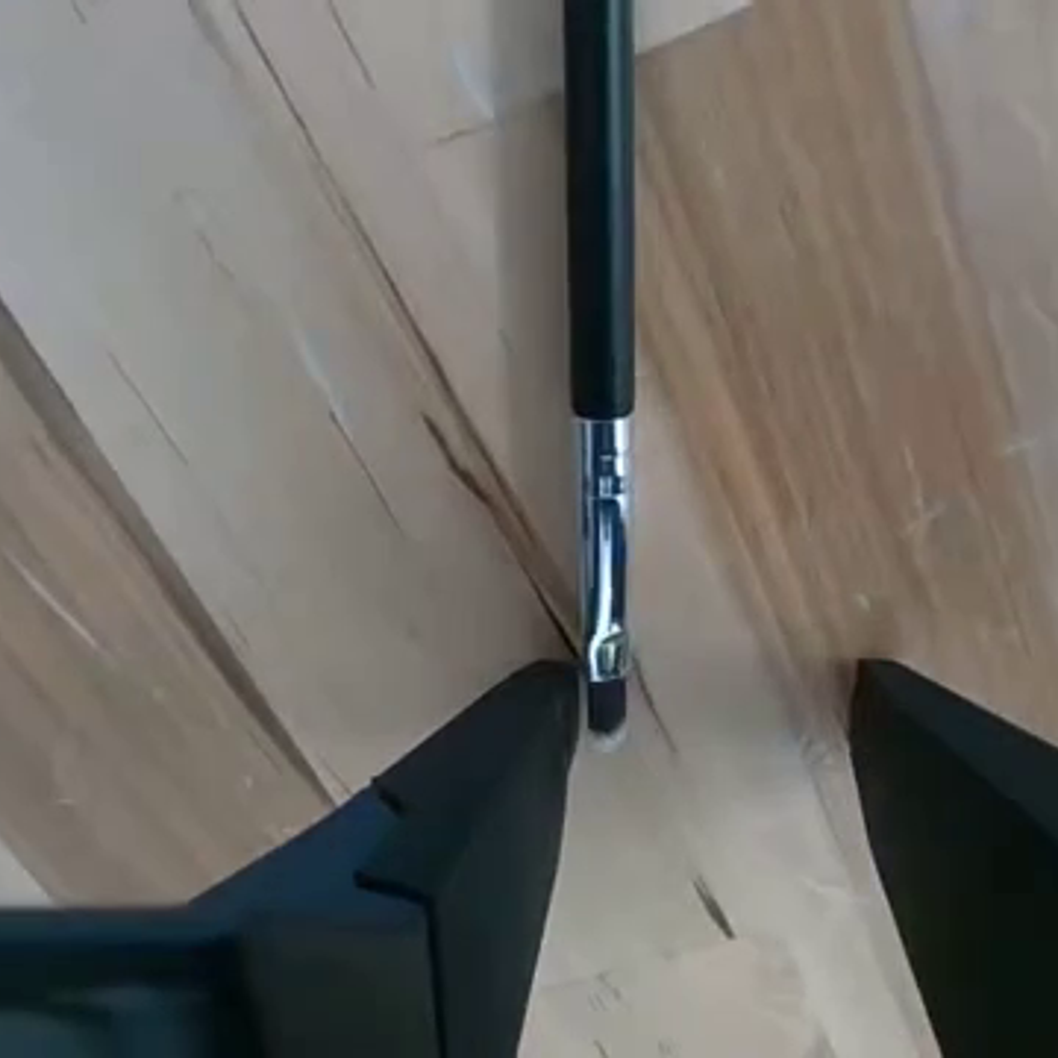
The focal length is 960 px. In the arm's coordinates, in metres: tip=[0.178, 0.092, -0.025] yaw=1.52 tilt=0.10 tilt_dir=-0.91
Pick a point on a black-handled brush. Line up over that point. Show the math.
Black-handled brush: at (598, 265)
Going straight down, the gripper lands at: (722, 690)
Error right in the image ~ -0.012 m
Error up in the image ~ 0.049 m
Image right, in the arm's axes = (cos(yaw), sin(yaw)) = (cos(1.52), sin(1.52)) = (0.051, 0.999)
Image up, in the arm's axes = (-sin(yaw), cos(yaw)) = (-0.999, 0.051)
Move = error right * image right + error up * image up = -0.012 * (0.051, 0.999) + 0.049 * (-0.999, 0.051) = (-0.050, -0.009) m
Goal = tip + move = (0.178, 0.092) + (-0.050, -0.009) = (0.128, 0.083) m
Distance to move = sqrt((-0.050)**2 + (-0.009)**2) = 0.051 m
Lined up to begin with (within 0.02 m)? 0.051 >= 0.02, so no
